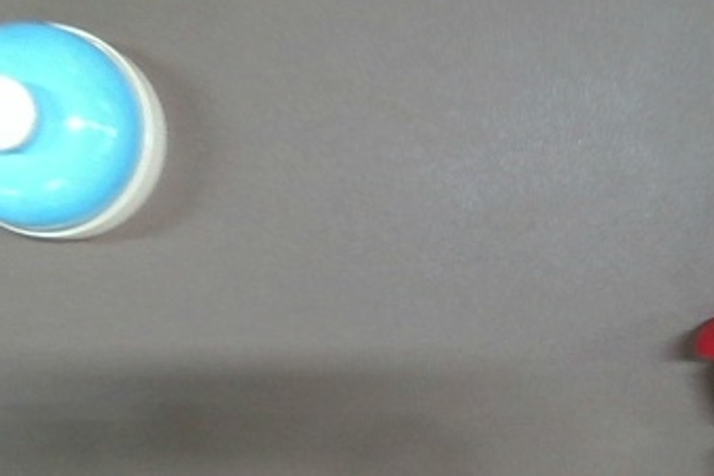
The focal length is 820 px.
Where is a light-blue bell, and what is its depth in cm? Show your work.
Position in the image: (45, 127)
Opposite edges: (44, 24), (44, 238)
Apparent size = 238 − 24 = 214 px
True size ≈ 6.1 cm
Distance = focal length × true size ÷ apparent size = 820 × 6.1 ÷ 214 = 23.4 cm
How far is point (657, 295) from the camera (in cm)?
26.0
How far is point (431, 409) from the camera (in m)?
0.262
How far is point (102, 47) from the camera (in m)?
0.239
